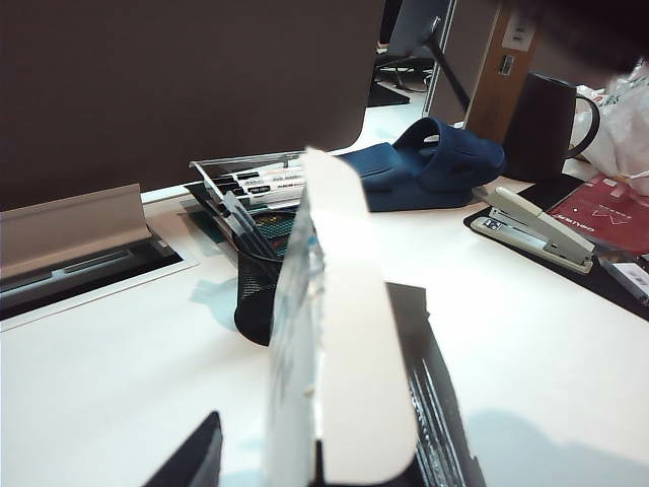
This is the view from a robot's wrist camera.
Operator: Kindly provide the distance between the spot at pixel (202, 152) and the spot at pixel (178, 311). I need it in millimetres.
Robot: About 254 mm.
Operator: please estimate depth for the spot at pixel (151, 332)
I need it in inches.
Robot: About 16.8 in.
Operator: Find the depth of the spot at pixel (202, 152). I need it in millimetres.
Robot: About 620 mm.
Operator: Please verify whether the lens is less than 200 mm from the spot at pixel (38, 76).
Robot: No.
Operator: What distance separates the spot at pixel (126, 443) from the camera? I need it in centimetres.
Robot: About 33.3 cm.
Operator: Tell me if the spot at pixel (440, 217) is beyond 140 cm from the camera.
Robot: No.
